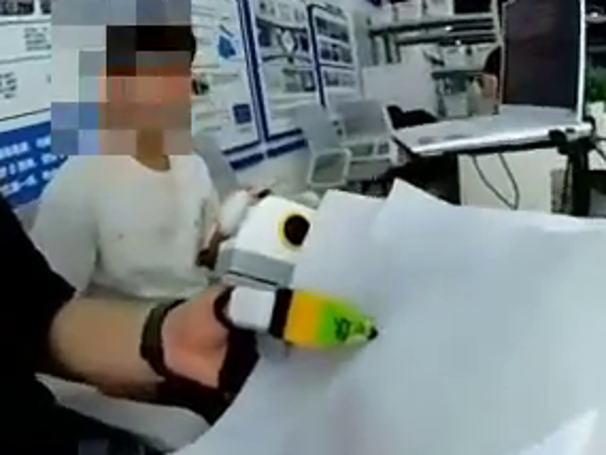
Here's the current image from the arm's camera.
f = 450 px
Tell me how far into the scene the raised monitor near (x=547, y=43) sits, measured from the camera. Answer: roughly 1.9 ft
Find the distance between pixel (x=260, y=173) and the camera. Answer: roughly 8.7 ft
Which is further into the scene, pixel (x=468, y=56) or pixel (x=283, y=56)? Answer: pixel (x=468, y=56)
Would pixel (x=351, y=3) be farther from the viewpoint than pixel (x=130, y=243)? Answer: yes
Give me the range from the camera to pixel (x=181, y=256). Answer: roughly 3.0 ft
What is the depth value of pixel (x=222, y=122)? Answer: roughly 7.6 ft
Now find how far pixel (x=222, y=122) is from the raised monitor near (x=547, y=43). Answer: roughly 6.3 ft
